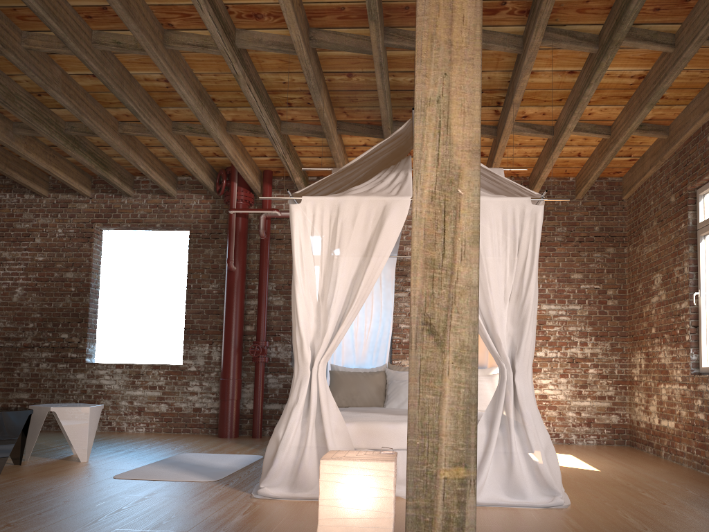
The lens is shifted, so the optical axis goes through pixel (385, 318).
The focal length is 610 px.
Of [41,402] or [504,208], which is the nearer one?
[504,208]

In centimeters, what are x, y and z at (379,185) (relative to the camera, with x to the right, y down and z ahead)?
(-4, -99, 454)

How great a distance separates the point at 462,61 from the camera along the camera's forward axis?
2.63 m

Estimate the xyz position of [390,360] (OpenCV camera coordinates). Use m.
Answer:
(0.07, 0.53, 7.82)

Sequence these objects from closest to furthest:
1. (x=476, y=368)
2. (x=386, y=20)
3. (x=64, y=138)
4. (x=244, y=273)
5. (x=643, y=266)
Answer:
(x=476, y=368) → (x=386, y=20) → (x=64, y=138) → (x=643, y=266) → (x=244, y=273)

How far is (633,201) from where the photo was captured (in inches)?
295

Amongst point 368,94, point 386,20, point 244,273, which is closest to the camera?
point 386,20

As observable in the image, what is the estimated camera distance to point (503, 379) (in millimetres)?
4198

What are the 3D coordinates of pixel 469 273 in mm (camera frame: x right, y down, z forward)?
(351, -190, 2551)

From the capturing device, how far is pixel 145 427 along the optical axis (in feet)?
25.8

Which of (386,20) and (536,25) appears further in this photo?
(386,20)

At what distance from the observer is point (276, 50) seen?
16.1 ft

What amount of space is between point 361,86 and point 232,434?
14.2 ft

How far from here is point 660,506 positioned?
409 centimetres

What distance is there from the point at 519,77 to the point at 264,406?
4.92 metres

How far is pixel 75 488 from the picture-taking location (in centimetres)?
426

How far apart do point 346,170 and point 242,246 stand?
3522 millimetres

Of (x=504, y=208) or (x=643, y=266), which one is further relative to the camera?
(x=643, y=266)

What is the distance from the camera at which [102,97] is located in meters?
6.00

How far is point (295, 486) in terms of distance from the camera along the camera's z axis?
412cm

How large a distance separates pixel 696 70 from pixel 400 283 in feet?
12.9

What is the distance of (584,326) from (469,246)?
5.53m

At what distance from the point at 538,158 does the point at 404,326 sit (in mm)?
2583
